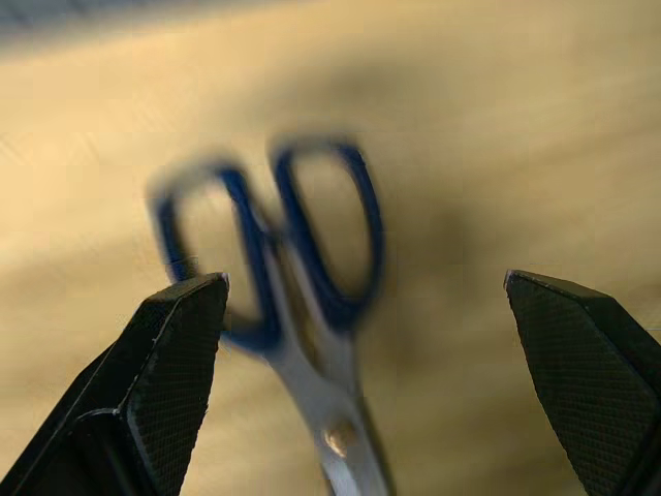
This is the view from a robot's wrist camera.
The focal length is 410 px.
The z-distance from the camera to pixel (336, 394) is 6 inches.
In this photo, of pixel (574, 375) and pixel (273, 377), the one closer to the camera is pixel (574, 375).
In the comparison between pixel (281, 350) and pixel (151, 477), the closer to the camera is pixel (151, 477).
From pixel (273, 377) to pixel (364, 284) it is 2 inches.
